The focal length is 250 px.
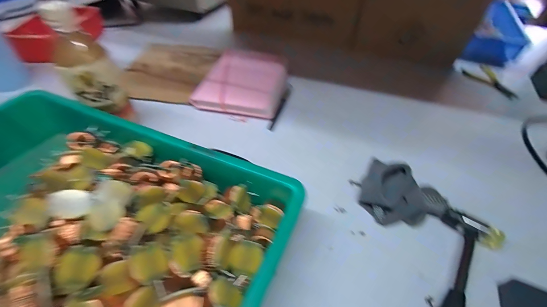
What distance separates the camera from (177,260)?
0.711 feet

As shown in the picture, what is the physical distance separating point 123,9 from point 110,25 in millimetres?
156

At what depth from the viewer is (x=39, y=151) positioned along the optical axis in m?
0.38

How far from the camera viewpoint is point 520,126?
464 millimetres

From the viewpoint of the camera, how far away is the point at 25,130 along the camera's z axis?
1.199 feet

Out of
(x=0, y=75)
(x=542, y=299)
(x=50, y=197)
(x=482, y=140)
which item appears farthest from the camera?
(x=0, y=75)

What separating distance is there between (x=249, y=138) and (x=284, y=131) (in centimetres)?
6.5

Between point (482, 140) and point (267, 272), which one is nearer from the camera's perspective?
point (267, 272)

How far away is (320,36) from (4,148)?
0.68m

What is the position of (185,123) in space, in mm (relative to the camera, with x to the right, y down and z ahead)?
(-163, -55, 461)

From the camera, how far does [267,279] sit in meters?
0.20

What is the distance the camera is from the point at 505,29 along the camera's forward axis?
0.59 metres

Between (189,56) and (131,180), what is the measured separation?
0.44 meters

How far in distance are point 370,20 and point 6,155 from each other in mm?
782

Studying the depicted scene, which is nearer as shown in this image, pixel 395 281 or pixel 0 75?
pixel 395 281

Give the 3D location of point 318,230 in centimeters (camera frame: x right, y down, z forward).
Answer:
(5.5, 9.6, 30.8)

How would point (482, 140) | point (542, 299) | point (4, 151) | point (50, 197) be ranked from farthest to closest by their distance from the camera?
1. point (482, 140)
2. point (4, 151)
3. point (542, 299)
4. point (50, 197)

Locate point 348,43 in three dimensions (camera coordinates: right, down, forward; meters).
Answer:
(0.201, -0.297, 0.673)

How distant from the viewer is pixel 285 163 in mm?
430

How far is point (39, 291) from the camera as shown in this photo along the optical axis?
18.6 cm

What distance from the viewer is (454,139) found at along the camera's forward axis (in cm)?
51.4

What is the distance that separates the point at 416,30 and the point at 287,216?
2.081 feet

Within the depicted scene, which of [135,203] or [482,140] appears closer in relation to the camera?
[135,203]
